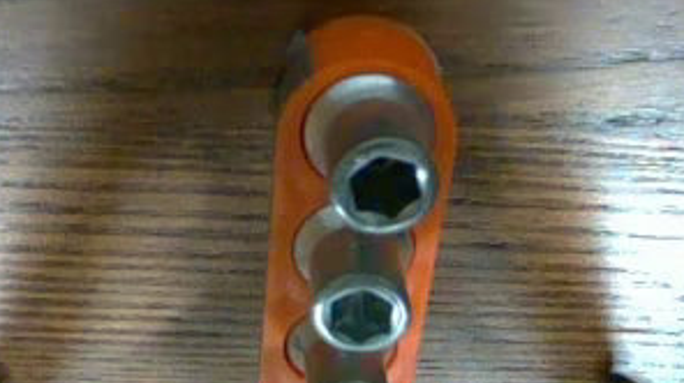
[request] Is the spot at pixel x=601, y=148 nearer to the point the photo was taken from than the spot at pixel x=403, y=132?
[reply] Nope.
[request] From where this photo was taken, how far away is the spot at pixel x=174, y=17? Reply in plain English.
[reply] The camera is separated from the spot at pixel x=174, y=17 by 7.1 centimetres.
[request] If I'm looking through this camera, how far away is the spot at pixel x=211, y=14? Reply in plain English.
[reply] The estimated depth of the spot at pixel x=211, y=14 from the camera is 7.1 centimetres.
